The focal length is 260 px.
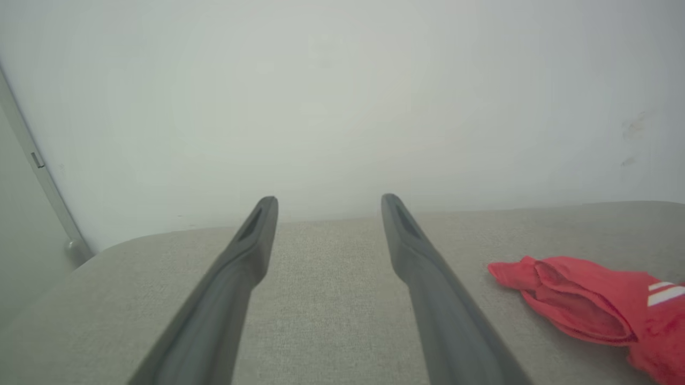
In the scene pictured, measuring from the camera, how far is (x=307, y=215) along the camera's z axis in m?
0.644

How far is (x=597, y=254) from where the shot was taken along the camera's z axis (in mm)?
322

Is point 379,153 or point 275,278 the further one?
point 379,153

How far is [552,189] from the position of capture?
2.143 feet

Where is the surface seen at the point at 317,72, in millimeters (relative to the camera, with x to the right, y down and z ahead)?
(-52, -225, 530)

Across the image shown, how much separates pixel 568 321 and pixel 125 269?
1.677ft

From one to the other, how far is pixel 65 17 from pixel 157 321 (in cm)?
61.7

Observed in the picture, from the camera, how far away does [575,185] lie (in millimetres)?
652

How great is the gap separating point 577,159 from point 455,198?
31.6cm

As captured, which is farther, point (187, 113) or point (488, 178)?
point (488, 178)

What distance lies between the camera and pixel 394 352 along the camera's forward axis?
0.736 ft

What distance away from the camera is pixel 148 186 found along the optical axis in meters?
0.606

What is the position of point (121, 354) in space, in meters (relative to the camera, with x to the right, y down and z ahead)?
(-0.209, 0.163, 0.231)

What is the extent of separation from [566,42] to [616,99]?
0.200 meters

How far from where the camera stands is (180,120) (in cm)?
55.2

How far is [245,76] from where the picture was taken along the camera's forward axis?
527mm

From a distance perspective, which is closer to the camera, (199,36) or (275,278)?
(275,278)

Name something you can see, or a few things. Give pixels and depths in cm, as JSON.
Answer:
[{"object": "garment", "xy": [583, 299], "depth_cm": 20.6}]
